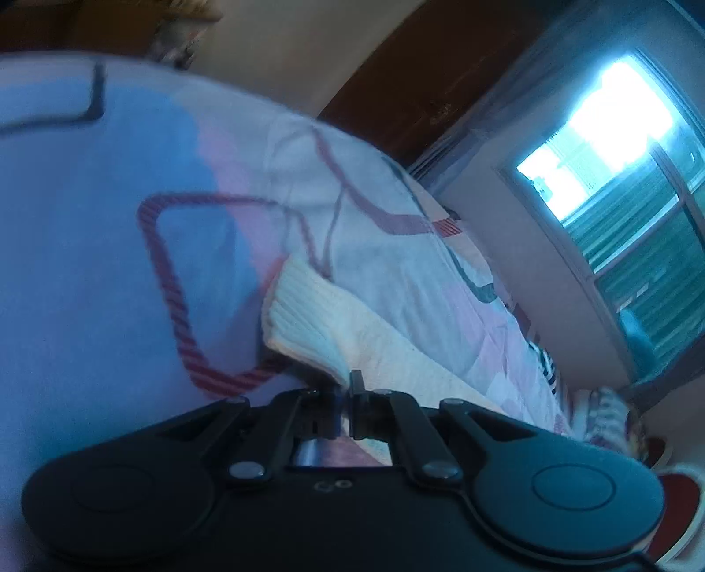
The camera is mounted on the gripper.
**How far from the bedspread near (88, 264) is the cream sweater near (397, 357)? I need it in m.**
0.164 m

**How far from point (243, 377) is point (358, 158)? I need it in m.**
0.279 m

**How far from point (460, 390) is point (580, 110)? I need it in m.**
2.114 m

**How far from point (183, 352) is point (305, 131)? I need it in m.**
0.235 m

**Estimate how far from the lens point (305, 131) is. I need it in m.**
0.266 m

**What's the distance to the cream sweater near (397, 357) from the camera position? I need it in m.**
0.189 m

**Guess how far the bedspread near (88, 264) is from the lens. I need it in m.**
0.090 m

